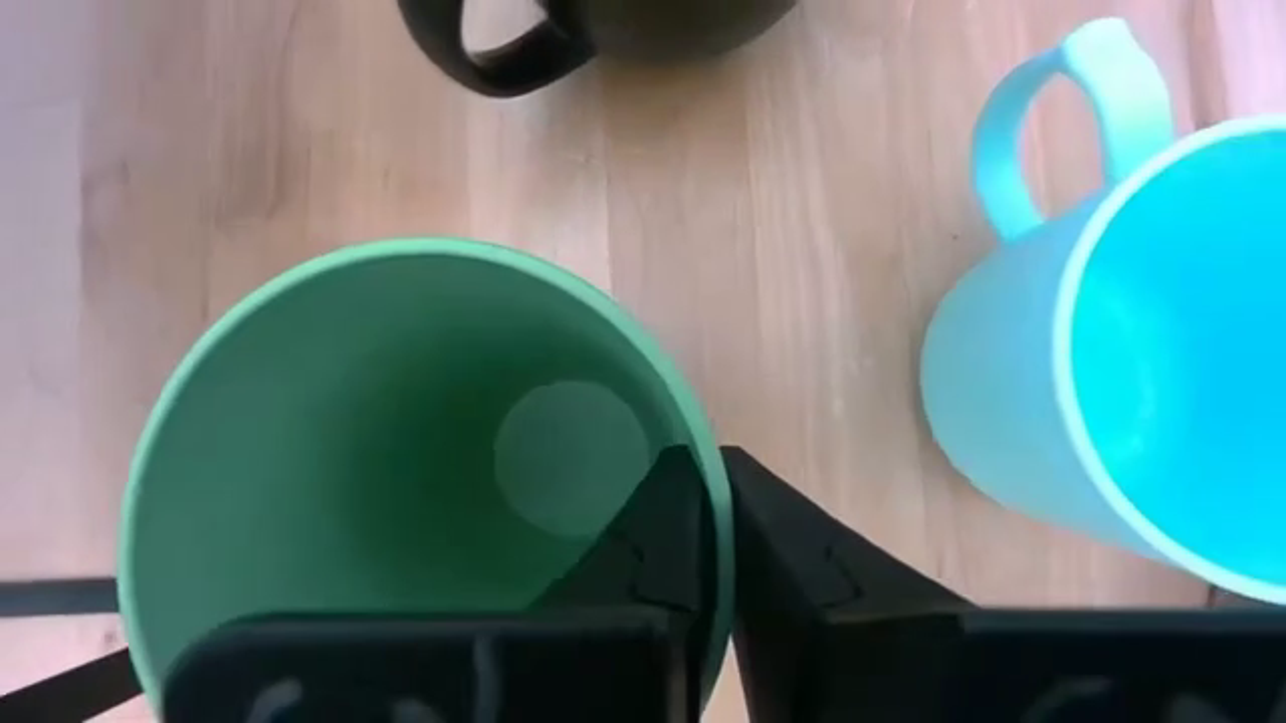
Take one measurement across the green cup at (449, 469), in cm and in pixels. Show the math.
Actual size ≈ 8.2 cm
Endpoints: (131, 474), (722, 465)
Apparent size = sqrt((722 - 131)^2 + (474 - 465)^2) = 591 px
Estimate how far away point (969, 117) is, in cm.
20.9
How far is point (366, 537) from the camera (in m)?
0.132
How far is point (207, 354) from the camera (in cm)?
9.4
